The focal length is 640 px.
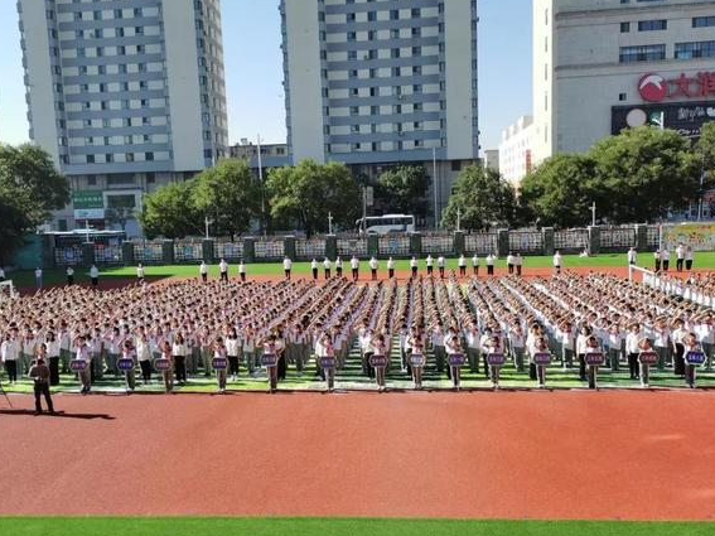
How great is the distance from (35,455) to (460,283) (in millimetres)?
24322

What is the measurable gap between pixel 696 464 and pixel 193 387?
1145cm

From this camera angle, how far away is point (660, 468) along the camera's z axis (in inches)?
415

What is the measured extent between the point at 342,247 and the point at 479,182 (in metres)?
17.3

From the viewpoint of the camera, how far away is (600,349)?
50.4 feet

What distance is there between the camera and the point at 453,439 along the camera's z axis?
12.1 metres

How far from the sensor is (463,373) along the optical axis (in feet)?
56.3

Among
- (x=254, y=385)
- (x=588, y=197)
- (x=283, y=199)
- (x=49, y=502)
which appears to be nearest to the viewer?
(x=49, y=502)

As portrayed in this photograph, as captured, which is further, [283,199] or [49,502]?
[283,199]

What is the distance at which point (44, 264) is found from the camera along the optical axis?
51339mm

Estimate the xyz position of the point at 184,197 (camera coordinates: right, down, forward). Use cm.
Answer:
(-1701, -695, 6319)

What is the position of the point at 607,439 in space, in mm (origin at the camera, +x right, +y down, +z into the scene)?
(4558, 3132, 11854)

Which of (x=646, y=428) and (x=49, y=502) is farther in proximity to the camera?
(x=646, y=428)

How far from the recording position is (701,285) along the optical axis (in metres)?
23.2

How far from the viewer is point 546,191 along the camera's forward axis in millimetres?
53826

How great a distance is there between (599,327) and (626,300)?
4.60 metres

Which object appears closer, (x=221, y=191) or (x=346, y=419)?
(x=346, y=419)

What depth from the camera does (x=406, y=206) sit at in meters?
78.9

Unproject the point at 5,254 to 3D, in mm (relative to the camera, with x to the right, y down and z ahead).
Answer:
(-27964, -1102, 50790)

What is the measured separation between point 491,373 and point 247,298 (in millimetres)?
12091

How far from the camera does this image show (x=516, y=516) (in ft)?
29.8

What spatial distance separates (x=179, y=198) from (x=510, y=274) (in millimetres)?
38303

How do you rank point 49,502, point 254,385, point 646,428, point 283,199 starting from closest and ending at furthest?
point 49,502 → point 646,428 → point 254,385 → point 283,199
